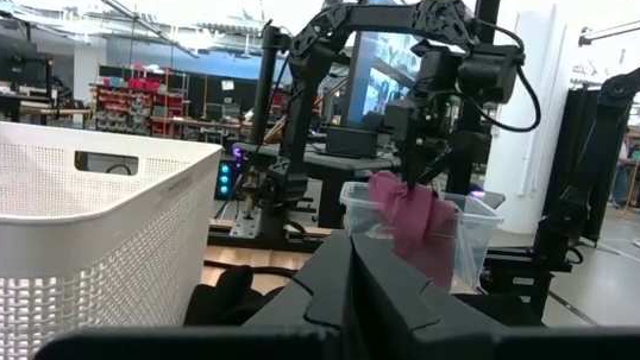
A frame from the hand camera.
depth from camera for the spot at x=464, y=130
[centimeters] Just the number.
80.8
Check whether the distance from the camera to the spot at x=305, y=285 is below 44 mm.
no
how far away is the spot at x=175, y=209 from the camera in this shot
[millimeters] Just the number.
290
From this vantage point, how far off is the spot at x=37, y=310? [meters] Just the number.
0.157
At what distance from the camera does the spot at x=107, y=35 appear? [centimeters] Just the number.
487.8
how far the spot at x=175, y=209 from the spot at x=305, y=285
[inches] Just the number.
9.6
